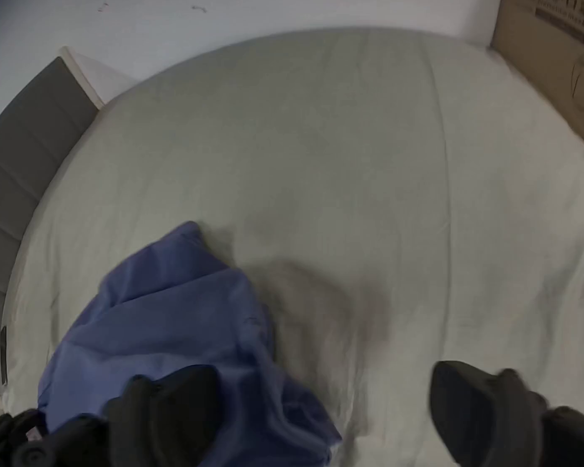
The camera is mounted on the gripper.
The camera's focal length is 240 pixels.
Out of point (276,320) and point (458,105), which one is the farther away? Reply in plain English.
Point (458,105), by depth.
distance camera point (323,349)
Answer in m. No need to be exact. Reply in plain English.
The camera is 0.15 metres from point (323,349).
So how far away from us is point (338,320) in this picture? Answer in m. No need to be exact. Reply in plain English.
0.16 metres or so.
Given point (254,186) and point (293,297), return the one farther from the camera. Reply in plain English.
point (254,186)
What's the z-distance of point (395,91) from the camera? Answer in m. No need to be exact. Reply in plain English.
Depth: 0.29 metres.
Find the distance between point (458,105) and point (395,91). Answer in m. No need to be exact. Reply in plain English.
0.10 metres
